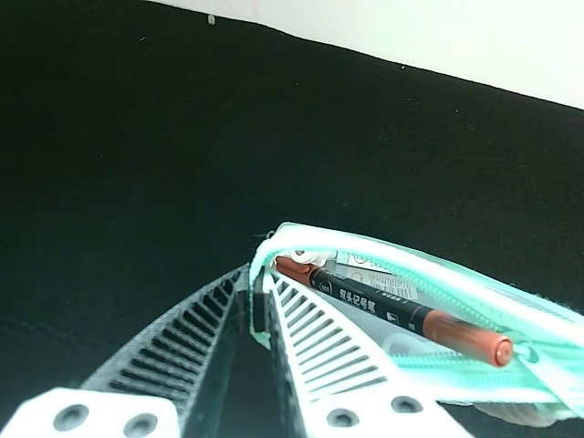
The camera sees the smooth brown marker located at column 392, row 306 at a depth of 0.149m.
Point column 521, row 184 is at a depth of 0.291m.
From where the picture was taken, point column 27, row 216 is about 0.261m away.
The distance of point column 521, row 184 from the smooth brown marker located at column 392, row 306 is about 0.198m.
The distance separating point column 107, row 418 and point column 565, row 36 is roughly 0.372m.
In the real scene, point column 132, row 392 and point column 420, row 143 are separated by 0.253m, point to point.
